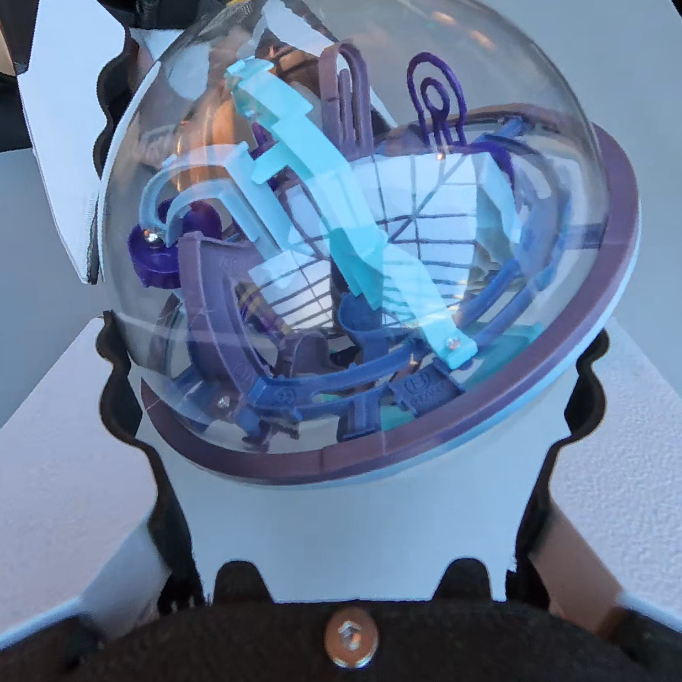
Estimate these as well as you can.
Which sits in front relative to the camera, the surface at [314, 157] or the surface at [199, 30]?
Between the surface at [314, 157] and the surface at [199, 30], the one closer to the camera is the surface at [314, 157].
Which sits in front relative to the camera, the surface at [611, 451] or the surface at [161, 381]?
Between the surface at [611, 451] and the surface at [161, 381], the one closer to the camera is the surface at [611, 451].
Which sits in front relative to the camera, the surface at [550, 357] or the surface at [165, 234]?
Between the surface at [550, 357] and the surface at [165, 234], the one closer to the camera is the surface at [550, 357].
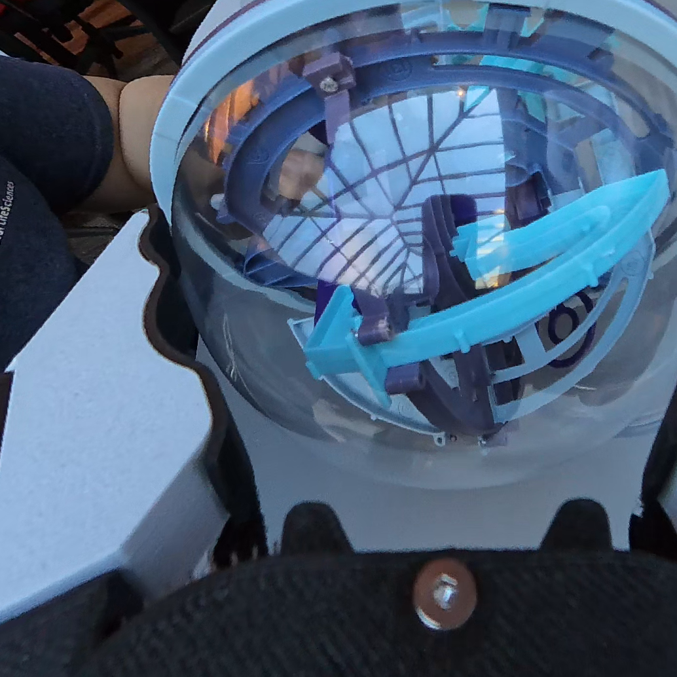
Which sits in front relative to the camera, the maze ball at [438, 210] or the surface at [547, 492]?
Between the maze ball at [438, 210] and the surface at [547, 492], the one closer to the camera is the maze ball at [438, 210].
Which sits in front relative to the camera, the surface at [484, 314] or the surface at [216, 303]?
Between the surface at [484, 314] and the surface at [216, 303], the one closer to the camera is the surface at [484, 314].
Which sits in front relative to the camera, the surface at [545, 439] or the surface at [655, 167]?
Between the surface at [545, 439] and the surface at [655, 167], the one closer to the camera is the surface at [655, 167].
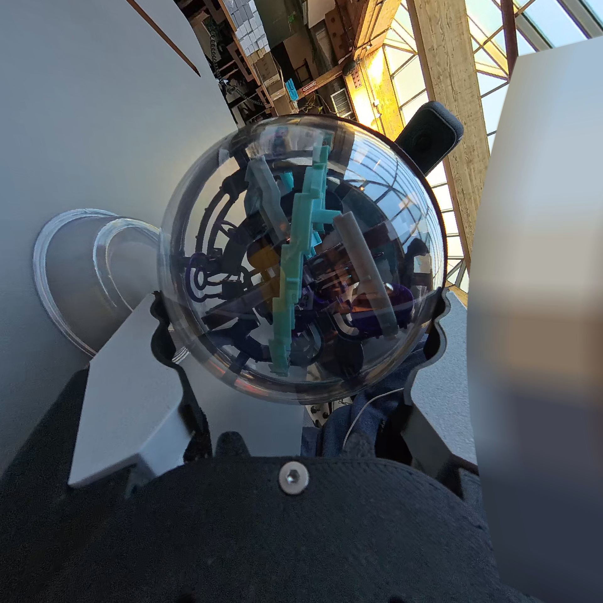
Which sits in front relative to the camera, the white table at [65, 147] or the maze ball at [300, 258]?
Between the white table at [65, 147] and the maze ball at [300, 258], the one closer to the camera is the maze ball.
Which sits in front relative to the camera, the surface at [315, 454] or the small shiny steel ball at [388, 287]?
Between the surface at [315, 454] and the small shiny steel ball at [388, 287], the one closer to the camera is the small shiny steel ball at [388, 287].
